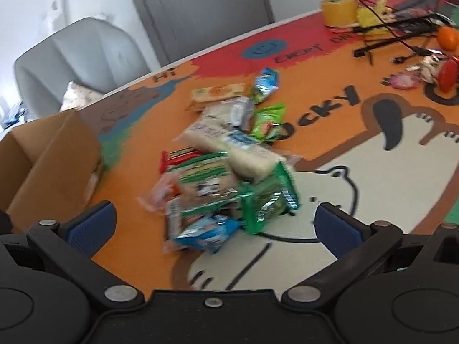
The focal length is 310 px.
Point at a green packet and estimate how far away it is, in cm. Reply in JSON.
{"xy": [275, 196], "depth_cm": 26.6}
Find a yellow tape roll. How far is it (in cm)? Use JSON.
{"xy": [340, 9], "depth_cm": 56.0}
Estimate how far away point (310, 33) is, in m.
0.60
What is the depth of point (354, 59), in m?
0.46
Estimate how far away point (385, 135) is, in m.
0.31
